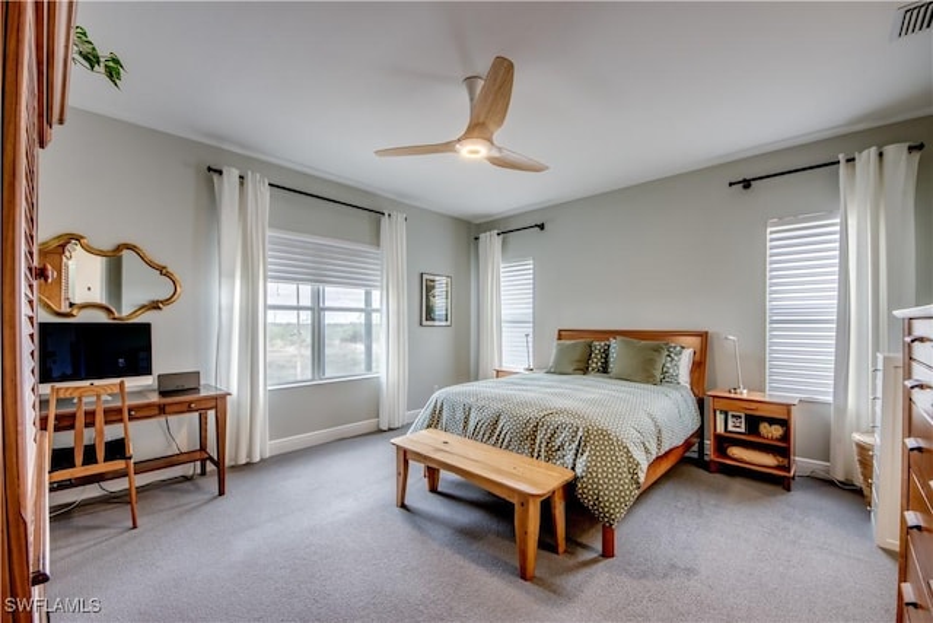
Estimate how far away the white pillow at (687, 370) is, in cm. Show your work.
Endpoints: (687, 348), (684, 385)
Real span ≈ 34.0 cm
Span in the image = √((687 − 684)² + (385 − 348)²) = 37 px
Focal length ≈ 400 px
Distance = focal length × real span ÷ span in the image = 400 × 34.0 ÷ 37 = 367.6 cm
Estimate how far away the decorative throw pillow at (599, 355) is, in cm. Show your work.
Endpoints: (600, 340), (597, 374)
Real span ≈ 33.2 cm
Span in the image = √((600 − 597)² + (374 − 340)²) = 34 px
Distance = focal length × real span ÷ span in the image = 400 × 33.2 ÷ 34 = 390.6 cm
